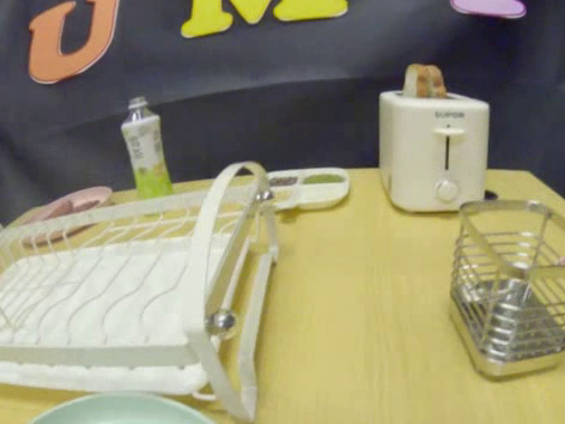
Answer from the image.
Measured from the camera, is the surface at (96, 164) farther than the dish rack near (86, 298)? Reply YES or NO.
YES.
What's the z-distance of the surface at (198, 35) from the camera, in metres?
It's roughly 0.749 m from the lens.
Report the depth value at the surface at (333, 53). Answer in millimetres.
Roughly 728 mm.
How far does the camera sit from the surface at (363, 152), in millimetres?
I'd estimate 789 mm.
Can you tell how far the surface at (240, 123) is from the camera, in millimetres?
Approximately 810 mm.
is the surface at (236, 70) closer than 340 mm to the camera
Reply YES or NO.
NO.
